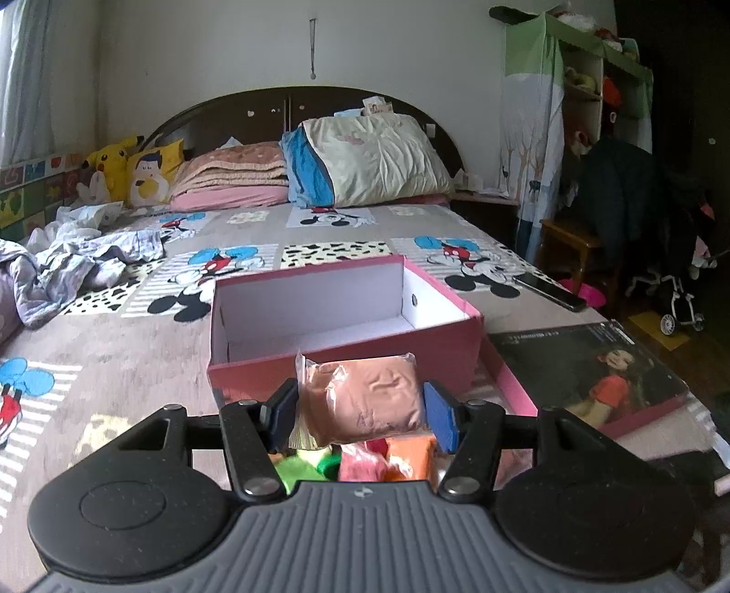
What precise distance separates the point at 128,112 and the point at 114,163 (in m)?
0.378

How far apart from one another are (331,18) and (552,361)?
6.535ft

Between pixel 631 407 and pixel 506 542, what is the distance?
1.307 feet

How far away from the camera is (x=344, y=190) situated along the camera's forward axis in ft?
3.963

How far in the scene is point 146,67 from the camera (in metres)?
1.324

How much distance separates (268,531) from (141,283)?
78.2 cm

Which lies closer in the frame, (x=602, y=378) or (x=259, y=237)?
(x=602, y=378)

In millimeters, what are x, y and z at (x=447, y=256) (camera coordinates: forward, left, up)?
(804, -208, 115)

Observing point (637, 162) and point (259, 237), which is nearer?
point (259, 237)

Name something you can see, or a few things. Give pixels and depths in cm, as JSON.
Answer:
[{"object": "brown clay packet", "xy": [365, 397], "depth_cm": 13.2}, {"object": "dark phone", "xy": [552, 292], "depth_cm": 63.1}, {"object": "cartoon-print bedspread", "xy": [114, 356], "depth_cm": 42.7}, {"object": "open pink box", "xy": [262, 378], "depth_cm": 27.8}, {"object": "yellow plush toy", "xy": [112, 162], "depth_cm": 135.6}]

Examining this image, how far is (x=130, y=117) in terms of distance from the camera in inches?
56.81

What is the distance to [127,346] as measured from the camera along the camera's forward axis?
454 mm

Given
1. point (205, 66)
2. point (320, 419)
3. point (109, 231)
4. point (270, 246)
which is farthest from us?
point (205, 66)

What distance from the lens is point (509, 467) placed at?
24.4cm

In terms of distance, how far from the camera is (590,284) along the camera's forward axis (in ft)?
5.471

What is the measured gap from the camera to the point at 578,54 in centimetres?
130.6

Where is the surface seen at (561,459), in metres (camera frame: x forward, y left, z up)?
(0.061, -0.045, -0.035)

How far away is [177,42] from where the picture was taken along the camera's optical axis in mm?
1299
